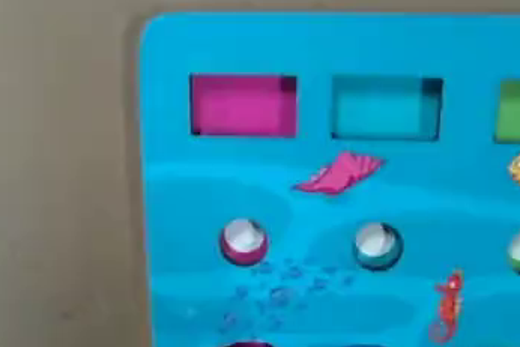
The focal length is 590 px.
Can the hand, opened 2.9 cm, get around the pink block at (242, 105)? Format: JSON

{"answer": true}

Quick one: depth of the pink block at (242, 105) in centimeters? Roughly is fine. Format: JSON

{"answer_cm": 14}

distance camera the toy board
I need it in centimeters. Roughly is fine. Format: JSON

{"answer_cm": 14}

